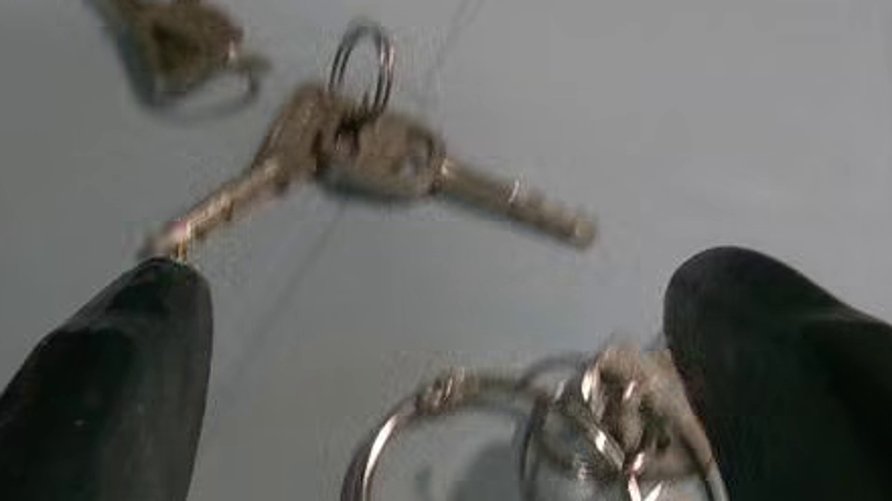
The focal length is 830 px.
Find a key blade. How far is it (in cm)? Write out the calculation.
Pixel: (505, 197)
Endpoints: (440, 172), (595, 232)
Apparent span = √((595 - 440)² + (232 - 172)²) = 166 px
Real span ≈ 3.1 cm
Distance from the camera = focal length · real span / apparent span = 830 · 3.1 / 166 = 15.5 cm
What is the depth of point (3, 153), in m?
0.14
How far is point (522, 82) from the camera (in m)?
0.18
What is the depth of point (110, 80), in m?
0.16
